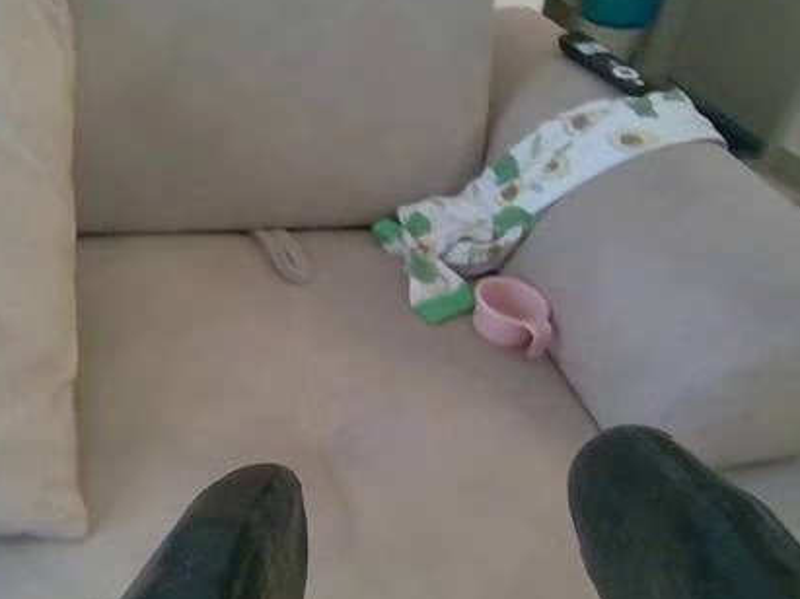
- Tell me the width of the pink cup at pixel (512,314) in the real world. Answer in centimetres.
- 8.2 centimetres
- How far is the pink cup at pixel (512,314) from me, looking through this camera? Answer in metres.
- 0.815 metres
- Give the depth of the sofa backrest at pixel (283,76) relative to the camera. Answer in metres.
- 0.842 metres
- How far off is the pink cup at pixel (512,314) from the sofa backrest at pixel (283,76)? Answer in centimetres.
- 35.4 centimetres
